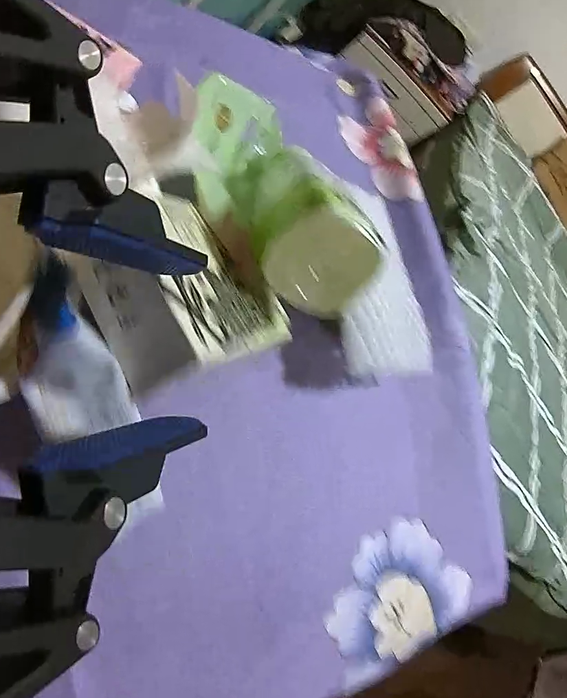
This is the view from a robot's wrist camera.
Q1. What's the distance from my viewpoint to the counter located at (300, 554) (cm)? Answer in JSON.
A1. {"estimate_cm": 22.2}

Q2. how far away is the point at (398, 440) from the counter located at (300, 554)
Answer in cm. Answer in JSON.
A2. {"estimate_cm": 12.1}

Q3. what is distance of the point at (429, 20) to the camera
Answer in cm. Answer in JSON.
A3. {"estimate_cm": 140.1}

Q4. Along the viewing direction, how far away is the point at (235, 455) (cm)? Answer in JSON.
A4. {"estimate_cm": 22.0}

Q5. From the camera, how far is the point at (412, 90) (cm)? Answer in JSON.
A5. {"estimate_cm": 161.2}

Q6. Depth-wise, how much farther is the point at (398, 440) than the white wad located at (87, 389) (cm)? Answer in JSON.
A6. {"estimate_cm": 17.3}

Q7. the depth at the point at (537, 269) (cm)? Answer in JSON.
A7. {"estimate_cm": 142.4}

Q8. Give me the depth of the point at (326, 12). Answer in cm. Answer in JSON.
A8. {"estimate_cm": 151.9}

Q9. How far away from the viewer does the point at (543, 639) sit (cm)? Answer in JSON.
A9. {"estimate_cm": 113.2}

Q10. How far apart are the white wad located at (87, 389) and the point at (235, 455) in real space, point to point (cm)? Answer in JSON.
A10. {"estimate_cm": 10.8}

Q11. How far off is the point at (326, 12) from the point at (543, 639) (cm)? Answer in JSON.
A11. {"estimate_cm": 290.2}

